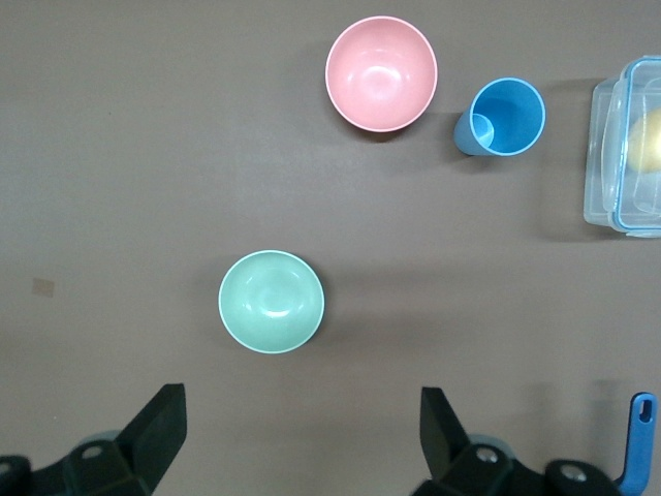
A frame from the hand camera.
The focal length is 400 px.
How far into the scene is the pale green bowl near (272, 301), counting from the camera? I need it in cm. Roughly 55.5 cm.
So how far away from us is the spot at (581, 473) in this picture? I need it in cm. Roughly 9.4 cm.
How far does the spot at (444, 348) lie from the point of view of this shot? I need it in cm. Roughly 56.6 cm.
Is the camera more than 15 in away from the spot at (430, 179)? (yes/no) Yes.
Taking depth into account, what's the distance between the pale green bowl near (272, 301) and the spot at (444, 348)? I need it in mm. Roughly 252 mm.
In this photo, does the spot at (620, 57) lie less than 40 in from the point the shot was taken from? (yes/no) Yes.
